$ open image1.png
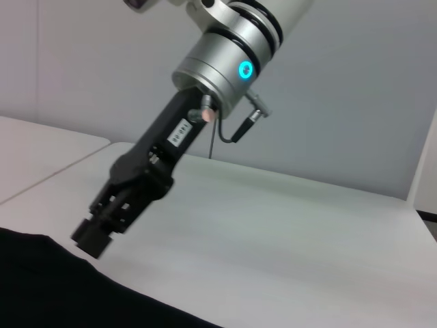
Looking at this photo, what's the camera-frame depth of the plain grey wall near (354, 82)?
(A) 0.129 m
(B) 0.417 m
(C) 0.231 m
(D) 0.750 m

D

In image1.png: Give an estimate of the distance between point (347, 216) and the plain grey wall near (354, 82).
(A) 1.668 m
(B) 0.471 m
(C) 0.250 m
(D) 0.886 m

C

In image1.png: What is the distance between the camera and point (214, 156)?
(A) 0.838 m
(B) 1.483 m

A

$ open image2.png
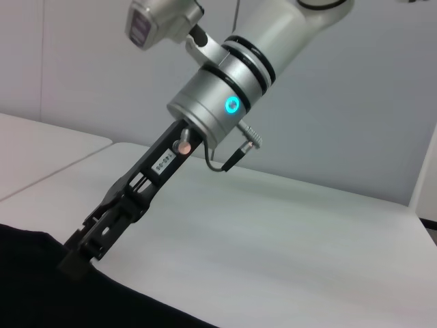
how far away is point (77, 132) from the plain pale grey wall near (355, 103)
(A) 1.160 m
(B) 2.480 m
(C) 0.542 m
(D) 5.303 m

C

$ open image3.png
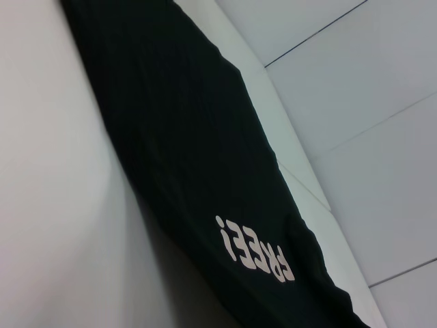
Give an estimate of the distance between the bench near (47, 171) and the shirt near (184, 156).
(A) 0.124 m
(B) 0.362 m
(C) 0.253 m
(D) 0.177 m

D

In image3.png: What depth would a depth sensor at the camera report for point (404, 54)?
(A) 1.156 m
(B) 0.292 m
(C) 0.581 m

A

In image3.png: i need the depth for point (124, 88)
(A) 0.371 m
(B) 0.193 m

A

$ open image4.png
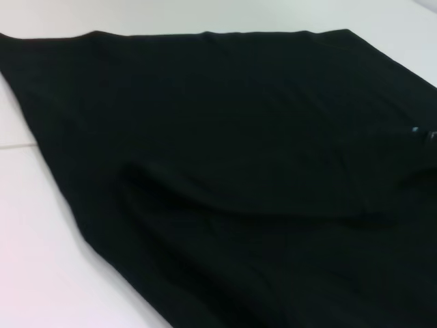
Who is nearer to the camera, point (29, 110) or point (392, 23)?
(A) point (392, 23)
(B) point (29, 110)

B

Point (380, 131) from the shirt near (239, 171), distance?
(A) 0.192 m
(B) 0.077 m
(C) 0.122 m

A

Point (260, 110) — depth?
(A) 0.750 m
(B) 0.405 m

B

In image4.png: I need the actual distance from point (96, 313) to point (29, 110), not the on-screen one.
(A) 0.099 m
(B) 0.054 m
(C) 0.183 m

C

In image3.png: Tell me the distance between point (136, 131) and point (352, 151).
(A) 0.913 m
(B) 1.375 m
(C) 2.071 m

A

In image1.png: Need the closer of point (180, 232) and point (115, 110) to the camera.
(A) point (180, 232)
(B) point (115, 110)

A

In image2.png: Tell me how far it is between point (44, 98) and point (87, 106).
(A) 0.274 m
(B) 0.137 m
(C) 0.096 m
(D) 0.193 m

C

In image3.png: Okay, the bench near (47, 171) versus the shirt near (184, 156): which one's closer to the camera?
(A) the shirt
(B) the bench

B

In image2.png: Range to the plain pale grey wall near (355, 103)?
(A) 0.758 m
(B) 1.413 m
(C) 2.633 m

A

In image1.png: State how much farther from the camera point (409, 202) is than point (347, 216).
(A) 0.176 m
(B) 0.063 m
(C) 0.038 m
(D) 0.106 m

D

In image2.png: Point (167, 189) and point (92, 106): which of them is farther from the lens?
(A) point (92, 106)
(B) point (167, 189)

A

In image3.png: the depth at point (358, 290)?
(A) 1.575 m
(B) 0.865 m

B

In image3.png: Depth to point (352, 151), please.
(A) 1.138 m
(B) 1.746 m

A

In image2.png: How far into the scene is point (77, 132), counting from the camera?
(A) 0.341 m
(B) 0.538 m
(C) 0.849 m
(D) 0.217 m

C

